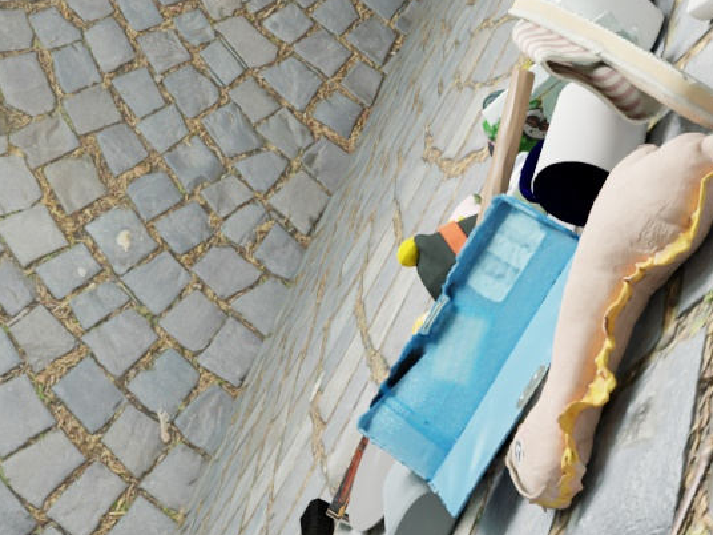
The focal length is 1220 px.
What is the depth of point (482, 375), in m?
0.915
